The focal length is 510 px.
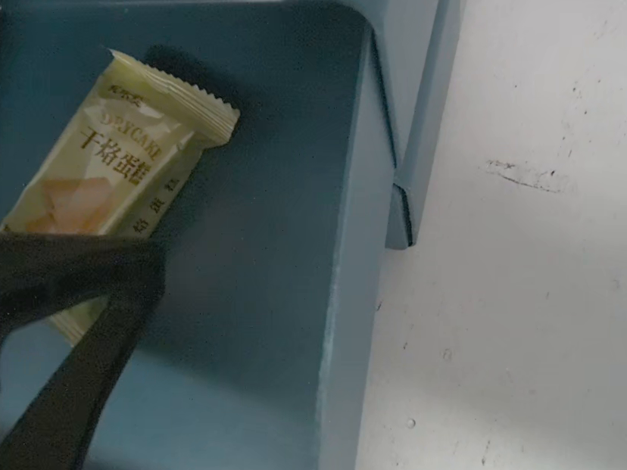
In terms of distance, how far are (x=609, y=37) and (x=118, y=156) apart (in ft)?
0.719

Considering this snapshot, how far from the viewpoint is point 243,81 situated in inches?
6.90

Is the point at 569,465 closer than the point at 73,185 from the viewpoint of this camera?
No

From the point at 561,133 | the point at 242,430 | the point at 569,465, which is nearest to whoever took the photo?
the point at 242,430

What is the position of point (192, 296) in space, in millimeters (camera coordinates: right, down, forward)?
(-41, 19, 168)

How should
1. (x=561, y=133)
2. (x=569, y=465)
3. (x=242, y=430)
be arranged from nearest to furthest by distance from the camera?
(x=242, y=430) < (x=569, y=465) < (x=561, y=133)

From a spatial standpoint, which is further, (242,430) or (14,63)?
(14,63)

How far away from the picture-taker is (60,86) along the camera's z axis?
0.193m

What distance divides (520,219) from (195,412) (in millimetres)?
152

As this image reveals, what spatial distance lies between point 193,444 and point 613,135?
20.5cm

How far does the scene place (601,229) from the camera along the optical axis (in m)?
0.221

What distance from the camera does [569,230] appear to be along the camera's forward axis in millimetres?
223

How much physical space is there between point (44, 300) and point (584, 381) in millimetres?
194

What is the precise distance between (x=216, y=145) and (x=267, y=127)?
0.060 ft

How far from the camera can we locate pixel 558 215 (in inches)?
8.85

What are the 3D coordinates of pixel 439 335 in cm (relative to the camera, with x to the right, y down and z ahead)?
(5.0, 3.8, 21.9)

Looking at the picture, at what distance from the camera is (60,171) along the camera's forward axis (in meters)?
0.168

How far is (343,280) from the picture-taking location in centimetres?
11.2

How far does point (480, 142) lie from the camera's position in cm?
23.8

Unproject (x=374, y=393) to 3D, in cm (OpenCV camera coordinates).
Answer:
(2.4, 6.0, 21.6)

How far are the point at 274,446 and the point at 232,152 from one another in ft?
0.292

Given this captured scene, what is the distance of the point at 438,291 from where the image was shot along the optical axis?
224 millimetres

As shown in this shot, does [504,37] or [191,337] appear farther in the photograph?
[504,37]
